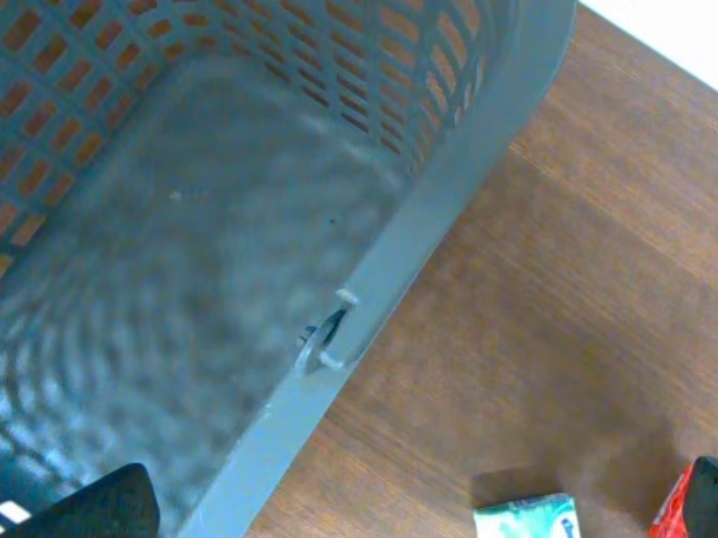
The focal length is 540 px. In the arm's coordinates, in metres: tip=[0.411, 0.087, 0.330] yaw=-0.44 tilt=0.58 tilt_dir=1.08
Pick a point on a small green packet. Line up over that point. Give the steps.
Small green packet: pixel (528, 527)
Where the gripper would land: (409, 396)
Gap right in the image ≈ 0.089 m
Gap up in the image ≈ -0.093 m
Image right, in the arm's axes = (cos(yaw), sin(yaw)) = (cos(-0.44), sin(-0.44)) = (0.905, -0.426)
Image up, in the arm's axes = (-sin(yaw), cos(yaw)) = (0.426, 0.905)
Move = gap right × image right + gap up × image up = 0.089 × (0.905, -0.426) + (-0.093) × (0.426, 0.905) = (0.041, -0.122) m
New position = tip + move = (0.411, 0.087) + (0.041, -0.122) = (0.452, -0.035) m
Length of the move = √(0.041² + (-0.122)²) = 0.129 m
Already lined up (within 0.02 m)? 0.129 ≥ 0.02, so no
